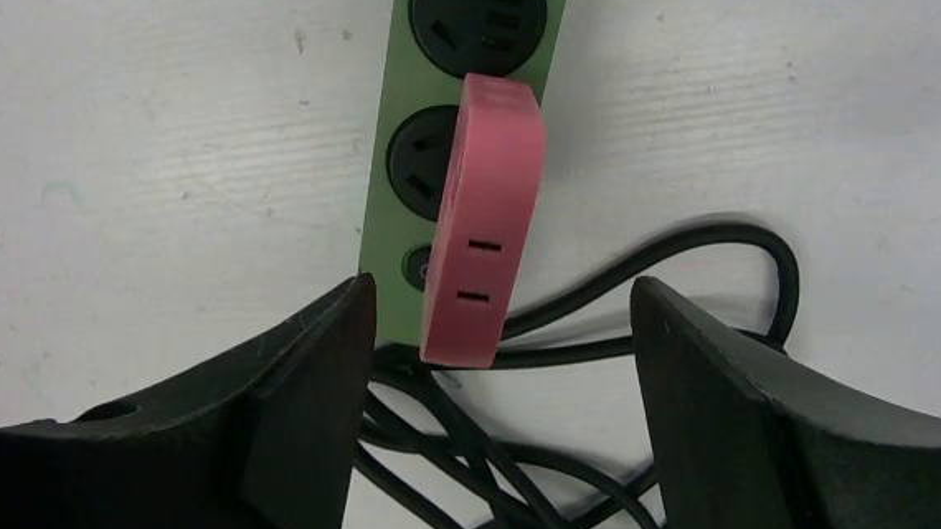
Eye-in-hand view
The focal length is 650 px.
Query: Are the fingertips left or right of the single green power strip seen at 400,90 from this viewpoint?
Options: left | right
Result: right
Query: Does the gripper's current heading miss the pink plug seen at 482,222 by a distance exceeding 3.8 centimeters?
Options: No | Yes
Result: No
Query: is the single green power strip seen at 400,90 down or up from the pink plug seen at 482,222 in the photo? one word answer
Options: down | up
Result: up
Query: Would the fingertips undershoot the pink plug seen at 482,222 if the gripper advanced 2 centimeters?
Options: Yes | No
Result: No
